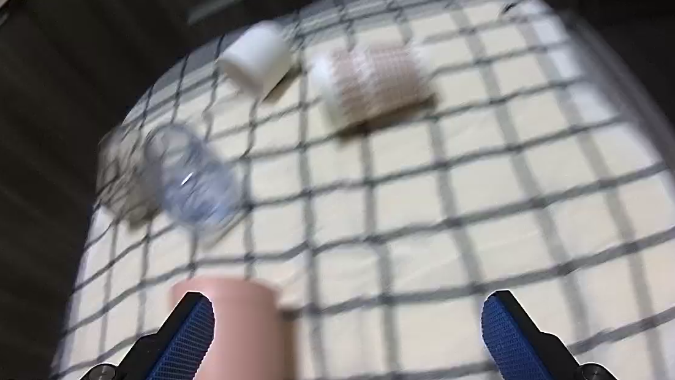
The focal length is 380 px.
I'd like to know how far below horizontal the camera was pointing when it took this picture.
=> around 52 deg
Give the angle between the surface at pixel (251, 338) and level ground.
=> around 59 deg
